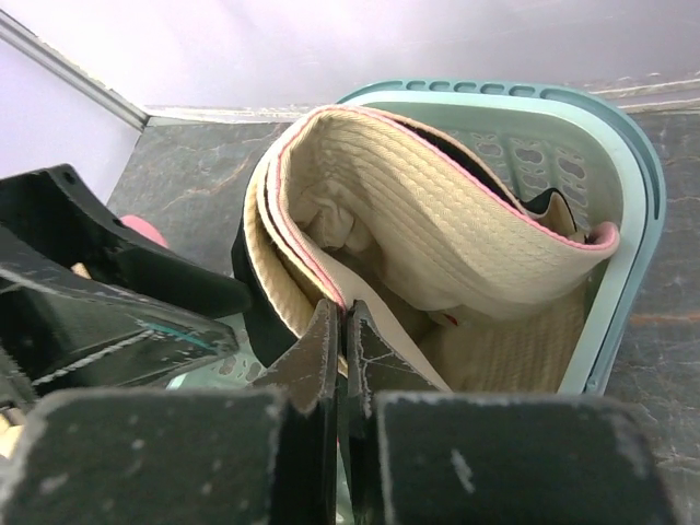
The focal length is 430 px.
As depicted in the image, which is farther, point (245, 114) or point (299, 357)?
point (245, 114)

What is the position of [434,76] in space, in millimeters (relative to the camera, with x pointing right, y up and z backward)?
(79, 174, -394)

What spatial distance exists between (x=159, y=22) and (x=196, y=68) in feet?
0.246

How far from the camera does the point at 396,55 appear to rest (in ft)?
1.269

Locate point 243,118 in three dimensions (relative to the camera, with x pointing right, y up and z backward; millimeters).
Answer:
(-156, 212, -622)

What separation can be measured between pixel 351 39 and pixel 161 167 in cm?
45.2

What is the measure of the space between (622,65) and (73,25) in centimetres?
68.4

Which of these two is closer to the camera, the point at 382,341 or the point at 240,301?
the point at 382,341

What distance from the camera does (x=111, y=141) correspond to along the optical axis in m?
0.831

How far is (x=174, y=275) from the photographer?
0.729 ft

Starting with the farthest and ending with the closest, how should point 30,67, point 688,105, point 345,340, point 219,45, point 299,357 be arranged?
1. point 30,67
2. point 219,45
3. point 688,105
4. point 345,340
5. point 299,357

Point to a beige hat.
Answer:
[438, 219]

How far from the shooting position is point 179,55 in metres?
0.546

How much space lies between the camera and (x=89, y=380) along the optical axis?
0.605 feet

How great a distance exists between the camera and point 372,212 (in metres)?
0.171

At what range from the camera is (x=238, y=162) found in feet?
1.957

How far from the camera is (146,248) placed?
8.54 inches

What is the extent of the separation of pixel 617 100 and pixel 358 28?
0.735ft
